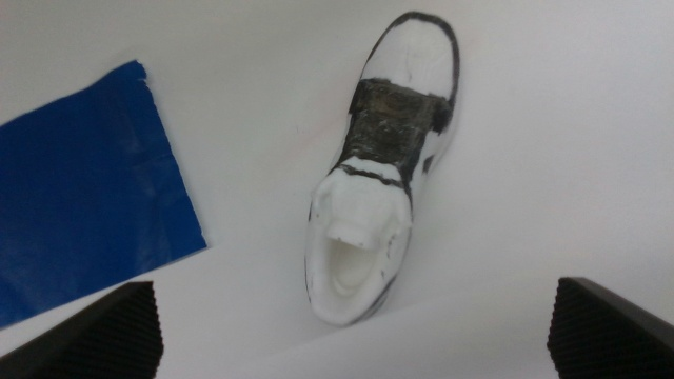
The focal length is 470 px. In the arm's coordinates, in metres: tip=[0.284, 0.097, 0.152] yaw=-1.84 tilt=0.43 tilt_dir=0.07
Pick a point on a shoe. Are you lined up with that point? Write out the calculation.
Shoe: at (381, 173)
Where the gripper would land: (382, 276)
Offset right in the picture ≈ 0.000 m
Offset up in the picture ≈ 0.045 m
Picture right, in the arm's axes = (cos(yaw), sin(yaw)) = (cos(-1.84), sin(-1.84)) = (-0.266, -0.964)
Picture up, in the arm's axes = (-sin(yaw), cos(yaw)) = (0.964, -0.266)
Move = offset right × picture right + offset up × picture up = 0.000 × (-0.266, -0.964) + 0.045 × (0.964, -0.266) = (0.043, -0.012) m
New position = tip + move = (0.284, 0.097) + (0.043, -0.012) = (0.327, 0.085) m
Distance to move = √(0.043² + (-0.012)²) = 0.045 m
Lined up (within 0.02 m)? 0.045 ≥ 0.02, so no
